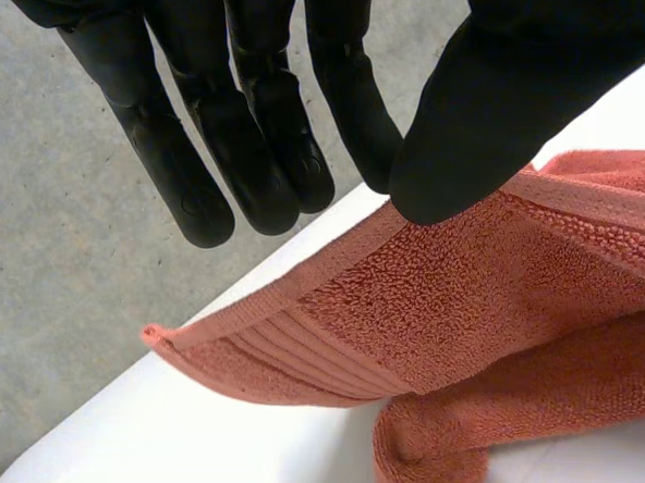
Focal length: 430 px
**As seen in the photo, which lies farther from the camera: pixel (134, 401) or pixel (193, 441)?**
Of pixel (134, 401) and pixel (193, 441), the more distant from the viewpoint is pixel (134, 401).

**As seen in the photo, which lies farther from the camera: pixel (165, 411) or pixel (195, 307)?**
Of pixel (165, 411) and pixel (195, 307), the more distant from the viewpoint is pixel (195, 307).

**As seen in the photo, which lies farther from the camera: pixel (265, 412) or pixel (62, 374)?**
Of pixel (265, 412) and pixel (62, 374), the more distant from the viewpoint is pixel (62, 374).

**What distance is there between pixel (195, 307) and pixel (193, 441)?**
The real-world distance between pixel (195, 307) and pixel (193, 441) is approximately 12.3 inches.

